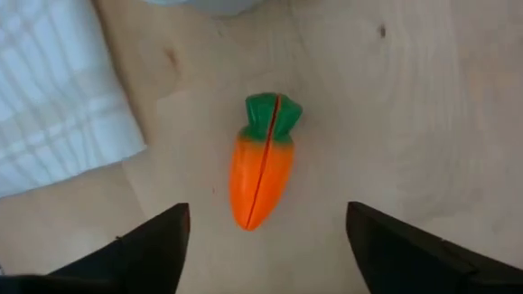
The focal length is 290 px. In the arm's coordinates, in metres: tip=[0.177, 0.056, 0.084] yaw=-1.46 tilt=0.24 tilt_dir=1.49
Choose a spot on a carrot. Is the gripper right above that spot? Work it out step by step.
Carrot: at (262, 172)
Spot straight below the gripper: (282, 167)
Gap right in the image ≈ -0.010 m
Gap up in the image ≈ -0.003 m
Image right, in the arm's axes = (cos(yaw), sin(yaw)) = (cos(-1.46), sin(-1.46)) = (0.111, -0.994)
Image up, in the arm's axes = (-sin(yaw), cos(yaw)) = (0.994, 0.111)
Move = gap right × image right + gap up × image up = -0.010 × (0.111, -0.994) + (-0.003) × (0.994, 0.111) = (-0.004, 0.010) m
Target = tip + move = (0.177, 0.056) + (-0.004, 0.010) = (0.173, 0.066) m
Length of the move = √((-0.004)² + 0.010²) = 0.011 m
Lined up (within 0.02 m)? 0.011 < 0.02, so yes
